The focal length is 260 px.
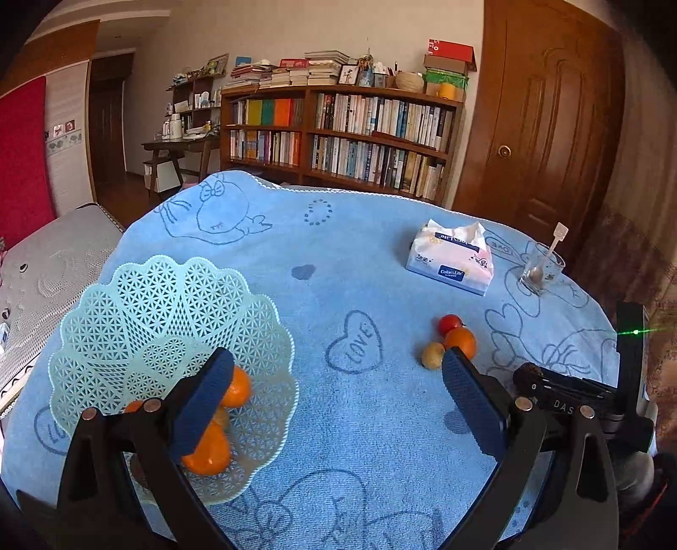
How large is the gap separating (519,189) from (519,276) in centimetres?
102.2

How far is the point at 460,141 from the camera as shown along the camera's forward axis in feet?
3.697

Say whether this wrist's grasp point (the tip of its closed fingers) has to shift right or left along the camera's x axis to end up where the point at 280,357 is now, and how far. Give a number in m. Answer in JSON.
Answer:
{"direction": "left", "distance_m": 0.043}

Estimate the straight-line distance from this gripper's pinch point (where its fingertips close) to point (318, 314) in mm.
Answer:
153

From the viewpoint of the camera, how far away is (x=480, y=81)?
0.892 meters

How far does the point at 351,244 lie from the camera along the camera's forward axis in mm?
403

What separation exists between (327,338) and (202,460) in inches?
6.69

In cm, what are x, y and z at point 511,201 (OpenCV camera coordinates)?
(93.7, -40.7, 112.0)

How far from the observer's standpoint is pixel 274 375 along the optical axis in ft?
0.612

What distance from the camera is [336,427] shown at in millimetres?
185

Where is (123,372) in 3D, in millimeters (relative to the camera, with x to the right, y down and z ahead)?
(-197, 88, 170)

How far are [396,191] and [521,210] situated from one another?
70.7 centimetres

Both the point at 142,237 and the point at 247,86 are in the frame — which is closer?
the point at 142,237

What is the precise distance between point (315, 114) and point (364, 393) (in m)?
1.497

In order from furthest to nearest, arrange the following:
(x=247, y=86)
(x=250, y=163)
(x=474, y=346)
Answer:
(x=250, y=163) → (x=247, y=86) → (x=474, y=346)

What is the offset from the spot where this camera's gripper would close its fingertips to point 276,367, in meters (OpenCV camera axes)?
(-0.045, 0.035, 0.059)

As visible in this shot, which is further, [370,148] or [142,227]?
[370,148]

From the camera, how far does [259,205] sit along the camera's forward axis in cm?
44.9

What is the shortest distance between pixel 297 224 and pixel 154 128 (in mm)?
3764

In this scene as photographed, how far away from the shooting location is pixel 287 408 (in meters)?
0.156

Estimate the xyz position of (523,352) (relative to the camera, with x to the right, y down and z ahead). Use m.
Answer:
(0.239, 0.096, 0.259)

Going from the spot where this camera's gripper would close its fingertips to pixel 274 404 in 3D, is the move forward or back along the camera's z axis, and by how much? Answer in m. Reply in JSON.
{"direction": "forward", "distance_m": 0.035}

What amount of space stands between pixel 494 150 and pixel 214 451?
1.502 meters

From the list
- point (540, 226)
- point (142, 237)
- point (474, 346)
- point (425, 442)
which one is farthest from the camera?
point (540, 226)

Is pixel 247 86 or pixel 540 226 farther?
pixel 247 86

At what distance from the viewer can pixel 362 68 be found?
1023mm

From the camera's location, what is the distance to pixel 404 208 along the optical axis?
1.628 feet
